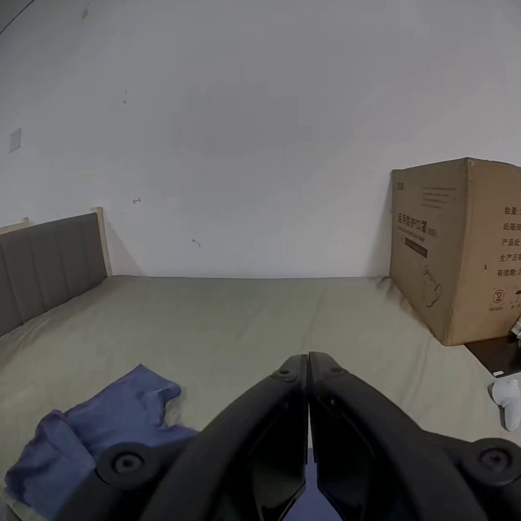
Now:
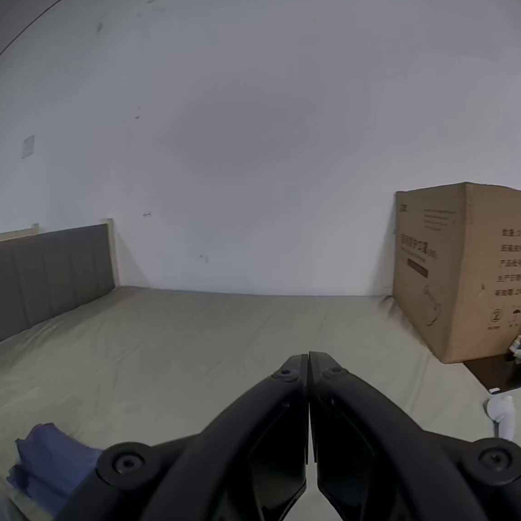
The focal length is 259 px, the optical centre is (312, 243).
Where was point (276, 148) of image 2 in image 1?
[268, 128]
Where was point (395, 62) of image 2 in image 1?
[390, 39]
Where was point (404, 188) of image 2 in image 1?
[400, 166]
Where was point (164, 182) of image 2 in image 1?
[153, 167]
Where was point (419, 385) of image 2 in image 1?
[422, 369]
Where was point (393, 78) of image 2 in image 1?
[387, 54]
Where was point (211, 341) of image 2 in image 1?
[205, 328]
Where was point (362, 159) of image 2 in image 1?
[357, 137]
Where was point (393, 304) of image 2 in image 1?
[390, 285]
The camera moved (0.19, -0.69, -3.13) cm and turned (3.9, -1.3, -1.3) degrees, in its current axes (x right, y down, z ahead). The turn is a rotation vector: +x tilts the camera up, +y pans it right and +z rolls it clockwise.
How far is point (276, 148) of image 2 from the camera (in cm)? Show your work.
Same point in image 1: (268, 128)
Lens distortion: too large to triangulate
Depth by eye: about 113.2 cm
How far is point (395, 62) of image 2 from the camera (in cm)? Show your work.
Same point in image 1: (390, 39)
Lens distortion: too large to triangulate
Depth by eye: about 104.0 cm
